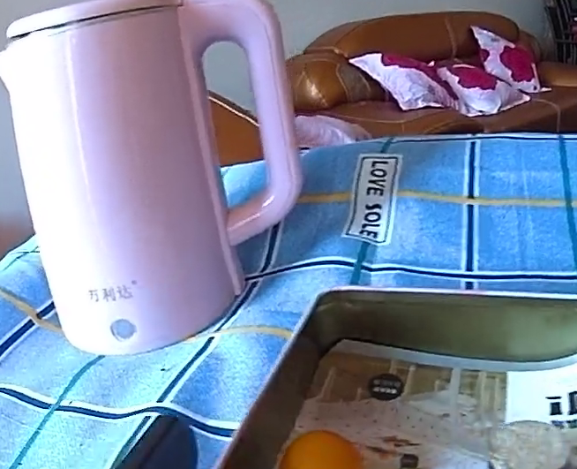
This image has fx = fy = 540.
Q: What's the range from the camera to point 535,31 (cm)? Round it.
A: I'd say 377 cm.
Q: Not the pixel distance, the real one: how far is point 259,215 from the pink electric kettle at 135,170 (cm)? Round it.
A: It's about 9 cm.
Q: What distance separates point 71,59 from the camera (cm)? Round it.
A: Its depth is about 28 cm.
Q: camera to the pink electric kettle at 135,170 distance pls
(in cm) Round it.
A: The camera is 31 cm from the pink electric kettle at 135,170.
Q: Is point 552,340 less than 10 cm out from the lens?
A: nope
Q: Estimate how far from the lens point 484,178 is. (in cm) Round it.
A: Roughly 42 cm from the viewpoint.
